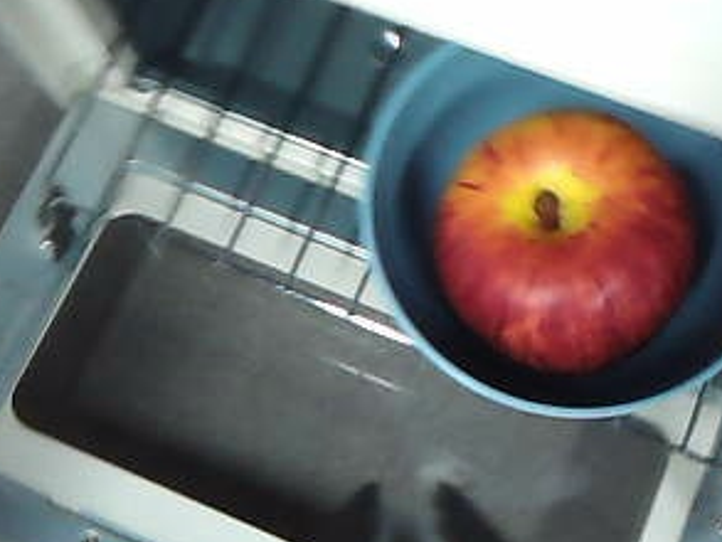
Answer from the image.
Judging by depth only, is the bowl at x=420, y=301 nearer to the viewer than point x=713, y=397? True or false?
True.
Straight-line distance, point x=713, y=397 to the bowl at x=420, y=301? Measure in centimetres. No need to be exact. Write numbers in words.
Fourteen centimetres.
Determine the additional camera distance of point x=72, y=498 over point x=444, y=363. Measure in centimetres. No need to be exact. Write numbers in words.
Nine centimetres.
Estimate the real-world distance between point x=72, y=498 and point x=595, y=370. Measure in centimetres. No need to be exact. Write numbers in words.
Nineteen centimetres.
Next, the distance between point x=351, y=262 and point x=444, y=363. Measure in centimetres. No need to be exact. Write numbers in words.
Thirteen centimetres.
Range to point x=595, y=370? Measure in centimetres. No need to be exact. Write numbers in words.
Thirty centimetres.
Point x=351, y=262 — depth? Measure in centimetres. No need to be exact. Write numbers in words.
Forty-two centimetres.
Judge whether point x=604, y=186 lies more than 40 centimetres away from the camera. True or false?
False.
